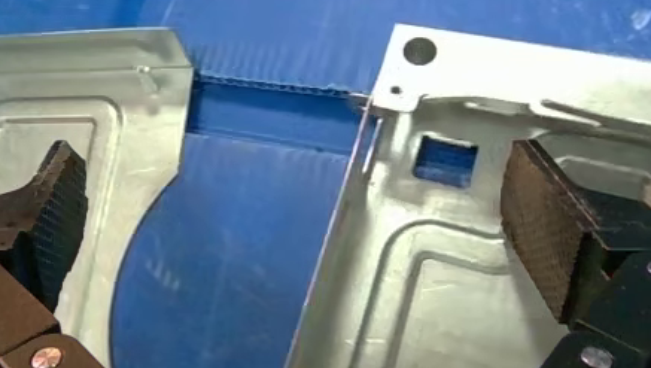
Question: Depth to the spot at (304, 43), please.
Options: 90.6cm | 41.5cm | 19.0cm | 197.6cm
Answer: 19.0cm

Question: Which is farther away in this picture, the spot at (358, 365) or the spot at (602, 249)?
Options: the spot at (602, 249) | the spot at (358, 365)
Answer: the spot at (358, 365)

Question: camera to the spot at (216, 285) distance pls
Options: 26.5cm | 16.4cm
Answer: 16.4cm

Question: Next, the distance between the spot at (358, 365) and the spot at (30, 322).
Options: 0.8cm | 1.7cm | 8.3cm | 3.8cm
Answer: 8.3cm

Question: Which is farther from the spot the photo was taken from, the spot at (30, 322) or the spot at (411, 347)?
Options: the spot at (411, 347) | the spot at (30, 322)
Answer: the spot at (411, 347)

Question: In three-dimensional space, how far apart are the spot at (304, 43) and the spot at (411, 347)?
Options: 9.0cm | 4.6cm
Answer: 9.0cm

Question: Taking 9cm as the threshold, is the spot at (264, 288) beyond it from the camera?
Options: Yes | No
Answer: Yes

